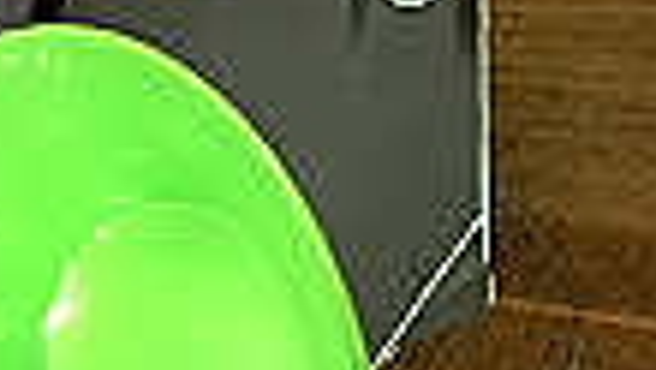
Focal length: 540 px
**Question:** What's farther from the viewpoint: the spot at (x=134, y=205) or the spot at (x=80, y=62)?
**Answer:** That's the spot at (x=134, y=205).

**Question:** The spot at (x=152, y=229) or the spot at (x=122, y=92): which one is farther away from the camera?
**Answer:** The spot at (x=152, y=229) is more distant.

**Question:** From this vantage point, how far off is the spot at (x=325, y=176)? Report lengths in centimetres.
**Answer:** The camera is 42.3 cm from the spot at (x=325, y=176).

